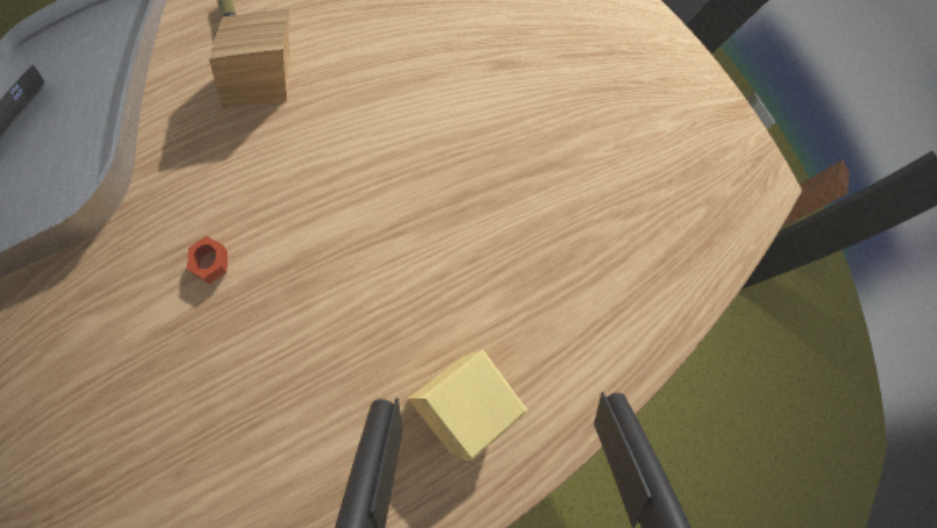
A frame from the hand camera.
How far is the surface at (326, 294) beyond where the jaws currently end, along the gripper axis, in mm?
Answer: 52 mm more.
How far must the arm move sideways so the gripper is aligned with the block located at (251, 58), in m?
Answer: Something like 0.108 m left.
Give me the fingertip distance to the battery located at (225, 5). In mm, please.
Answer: Looks like 277 mm.
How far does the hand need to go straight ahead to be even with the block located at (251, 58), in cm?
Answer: Around 7.8 cm to go.
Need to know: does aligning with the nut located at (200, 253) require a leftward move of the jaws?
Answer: yes
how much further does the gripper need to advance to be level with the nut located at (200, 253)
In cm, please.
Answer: Around 4.4 cm to go.
